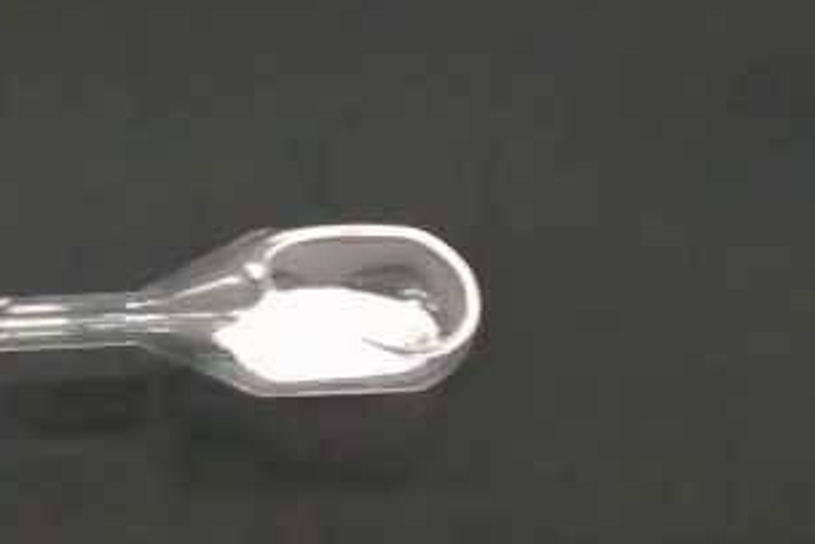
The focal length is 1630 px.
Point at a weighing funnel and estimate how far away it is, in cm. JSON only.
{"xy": [309, 317], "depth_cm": 35.3}
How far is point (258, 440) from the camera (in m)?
0.346
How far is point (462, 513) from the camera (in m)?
0.334
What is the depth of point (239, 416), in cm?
35.0
